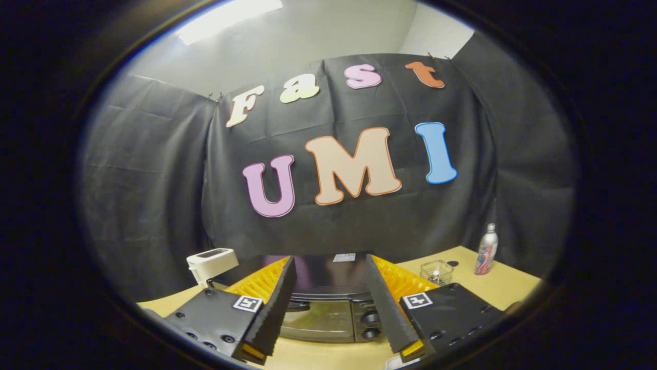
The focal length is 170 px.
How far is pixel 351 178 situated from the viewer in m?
0.663

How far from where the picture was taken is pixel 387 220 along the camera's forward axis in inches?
25.29

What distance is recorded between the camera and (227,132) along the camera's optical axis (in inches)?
32.03

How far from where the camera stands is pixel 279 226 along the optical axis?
0.728 metres

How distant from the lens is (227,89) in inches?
33.71

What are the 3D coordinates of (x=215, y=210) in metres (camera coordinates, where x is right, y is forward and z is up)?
(-0.671, 0.787, -0.122)

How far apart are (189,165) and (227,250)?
0.615 m

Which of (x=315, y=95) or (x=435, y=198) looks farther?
(x=315, y=95)

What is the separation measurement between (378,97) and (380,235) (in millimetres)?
713

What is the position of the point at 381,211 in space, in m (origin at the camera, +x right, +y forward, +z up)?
(0.192, 0.647, -0.089)

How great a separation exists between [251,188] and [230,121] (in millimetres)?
552

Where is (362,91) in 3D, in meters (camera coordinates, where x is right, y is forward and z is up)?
(0.144, 0.667, 0.558)

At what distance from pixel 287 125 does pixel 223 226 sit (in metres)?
0.722

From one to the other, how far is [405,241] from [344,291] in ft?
1.687

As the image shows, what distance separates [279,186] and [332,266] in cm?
52.0

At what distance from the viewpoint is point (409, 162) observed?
62.8cm

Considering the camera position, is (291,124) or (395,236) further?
(291,124)

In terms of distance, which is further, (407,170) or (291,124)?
(291,124)

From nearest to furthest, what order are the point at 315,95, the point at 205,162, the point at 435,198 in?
1. the point at 435,198
2. the point at 315,95
3. the point at 205,162

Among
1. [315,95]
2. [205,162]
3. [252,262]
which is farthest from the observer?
[205,162]

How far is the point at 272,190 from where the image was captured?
739 millimetres

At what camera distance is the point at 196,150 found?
750 mm

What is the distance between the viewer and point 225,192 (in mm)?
790
